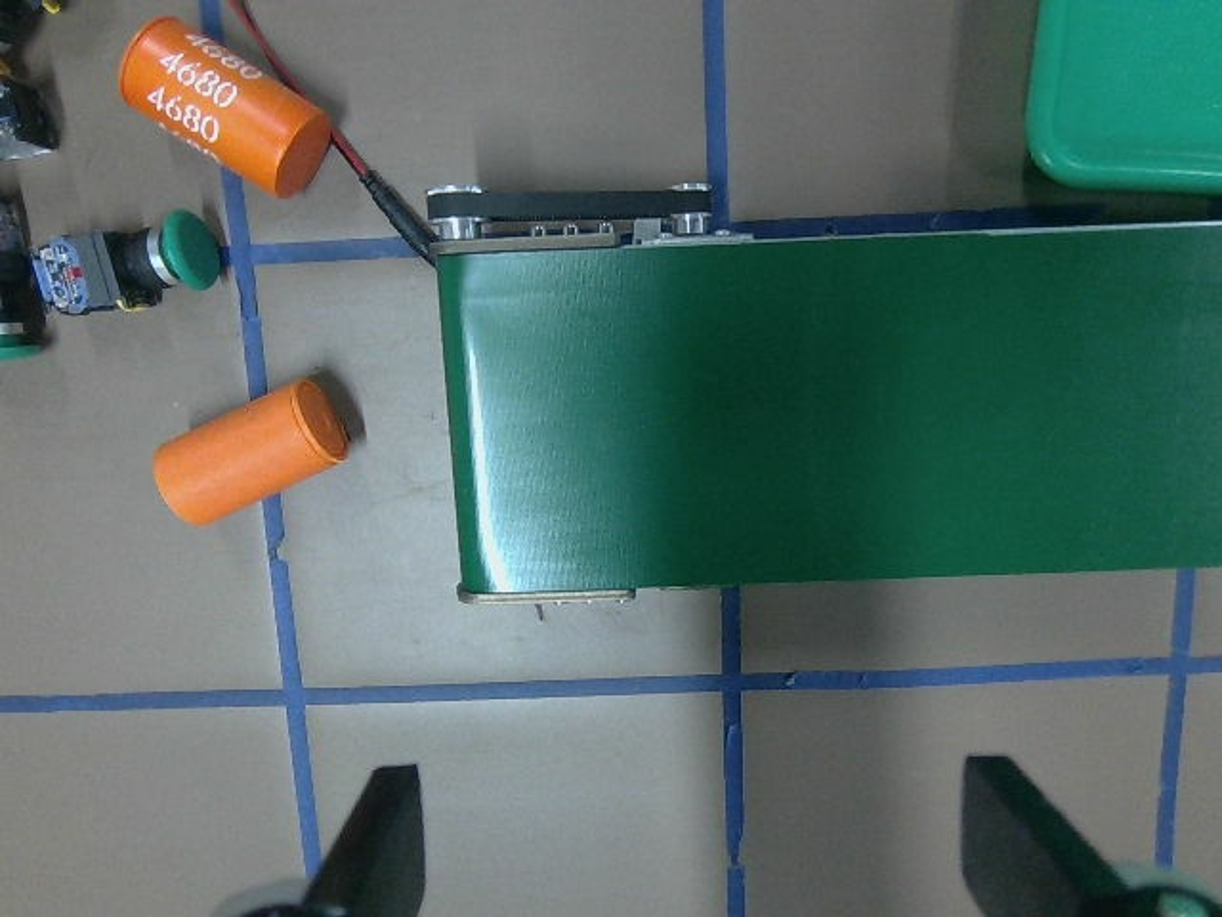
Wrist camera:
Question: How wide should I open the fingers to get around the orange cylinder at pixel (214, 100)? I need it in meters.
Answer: 0.044 m.

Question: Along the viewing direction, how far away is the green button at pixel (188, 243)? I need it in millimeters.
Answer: 421 mm.

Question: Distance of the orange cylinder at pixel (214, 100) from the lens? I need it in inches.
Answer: 15.4 in.

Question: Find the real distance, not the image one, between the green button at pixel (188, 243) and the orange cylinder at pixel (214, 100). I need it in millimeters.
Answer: 69 mm.

